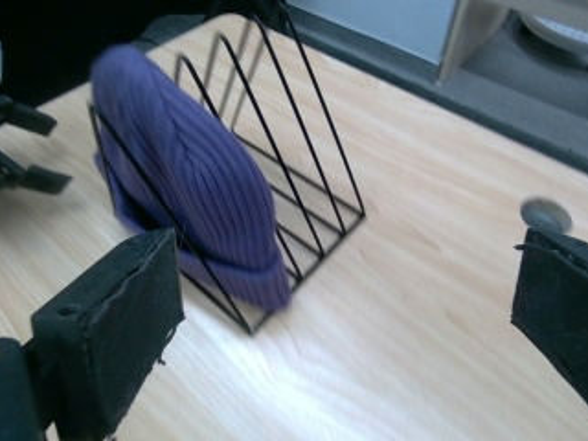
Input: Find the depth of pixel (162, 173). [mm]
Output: approximately 269 mm
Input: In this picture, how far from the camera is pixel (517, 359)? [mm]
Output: approximately 303 mm
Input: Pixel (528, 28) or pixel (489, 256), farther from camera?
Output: pixel (528, 28)
